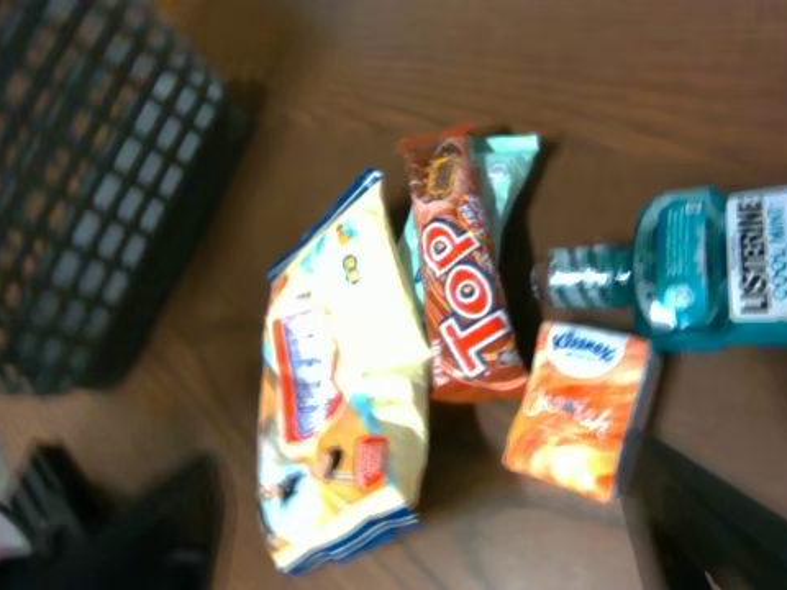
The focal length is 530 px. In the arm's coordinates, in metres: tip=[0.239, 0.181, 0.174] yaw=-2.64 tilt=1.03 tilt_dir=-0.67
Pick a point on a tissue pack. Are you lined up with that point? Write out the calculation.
Tissue pack: pixel (581, 408)
Going straight down, the gripper lands at: (640, 536)
Gap right in the picture ~ -0.009 m
Gap up in the picture ~ 0.050 m
Picture right, in the arm's axes = (cos(yaw), sin(yaw)) = (cos(-2.64), sin(-2.64)) = (-0.877, -0.481)
Picture up, in the arm's axes = (-sin(yaw), cos(yaw)) = (0.481, -0.877)
Move = gap right * picture right + gap up * picture up = -0.009 * (-0.877, -0.481) + 0.050 * (0.481, -0.877) = (0.032, -0.040) m
New position = tip + move = (0.239, 0.181) + (0.032, -0.040) = (0.271, 0.141) m
Length of the move = sqrt(0.032**2 + (-0.040)**2) = 0.051 m
Lined up (within 0.02 m)? 0.051 >= 0.02, so no
